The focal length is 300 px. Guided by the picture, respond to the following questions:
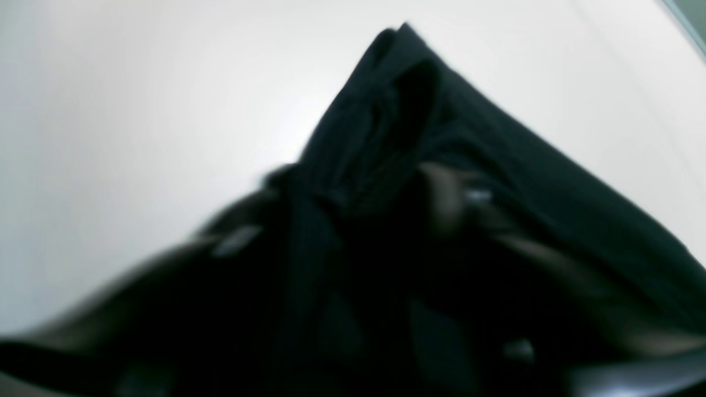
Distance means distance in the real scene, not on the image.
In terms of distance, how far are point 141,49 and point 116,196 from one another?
0.221 feet

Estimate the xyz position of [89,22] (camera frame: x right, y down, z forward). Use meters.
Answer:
(-0.114, -0.076, 0.124)

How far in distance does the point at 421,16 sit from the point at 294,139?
13.2 centimetres

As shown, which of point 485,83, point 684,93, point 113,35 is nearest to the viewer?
point 113,35

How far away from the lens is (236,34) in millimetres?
145

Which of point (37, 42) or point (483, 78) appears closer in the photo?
point (37, 42)

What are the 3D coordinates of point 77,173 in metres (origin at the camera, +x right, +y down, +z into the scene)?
(-0.100, -0.010, 0.105)

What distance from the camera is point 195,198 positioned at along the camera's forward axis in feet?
0.37

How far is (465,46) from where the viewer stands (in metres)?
0.20

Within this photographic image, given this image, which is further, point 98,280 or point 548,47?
point 548,47

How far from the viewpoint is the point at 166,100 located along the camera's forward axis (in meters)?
0.12

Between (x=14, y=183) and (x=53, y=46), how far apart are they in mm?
59

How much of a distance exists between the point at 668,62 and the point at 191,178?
1.447 ft

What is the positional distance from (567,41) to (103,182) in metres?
0.32

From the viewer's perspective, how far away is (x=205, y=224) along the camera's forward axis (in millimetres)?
99

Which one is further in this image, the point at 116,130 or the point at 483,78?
the point at 483,78

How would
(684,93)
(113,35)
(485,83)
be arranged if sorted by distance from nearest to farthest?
1. (113,35)
2. (485,83)
3. (684,93)

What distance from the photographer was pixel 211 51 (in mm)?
138

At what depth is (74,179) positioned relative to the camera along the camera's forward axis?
0.340 ft

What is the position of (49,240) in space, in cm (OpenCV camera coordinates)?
(-10.1, 1.3, 9.6)

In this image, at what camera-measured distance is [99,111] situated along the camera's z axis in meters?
0.11

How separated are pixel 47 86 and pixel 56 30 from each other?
0.091 feet

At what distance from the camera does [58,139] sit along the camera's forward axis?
0.349ft
